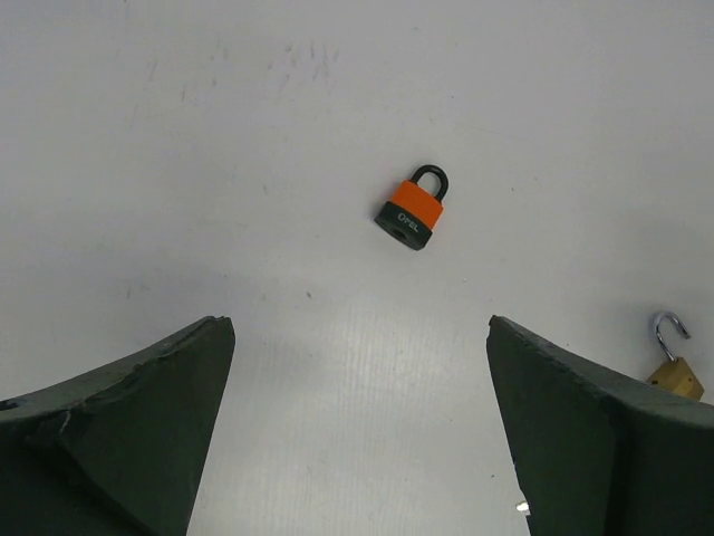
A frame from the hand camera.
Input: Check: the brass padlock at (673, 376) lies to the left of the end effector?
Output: No
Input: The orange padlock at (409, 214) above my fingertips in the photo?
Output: Yes
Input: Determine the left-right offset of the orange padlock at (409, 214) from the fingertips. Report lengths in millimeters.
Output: Right: 39 mm
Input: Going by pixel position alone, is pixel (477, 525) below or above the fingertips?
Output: Below
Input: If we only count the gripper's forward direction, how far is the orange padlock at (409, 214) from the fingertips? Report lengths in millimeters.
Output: 177 mm
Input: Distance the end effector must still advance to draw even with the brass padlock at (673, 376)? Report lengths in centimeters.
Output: 10.4 cm
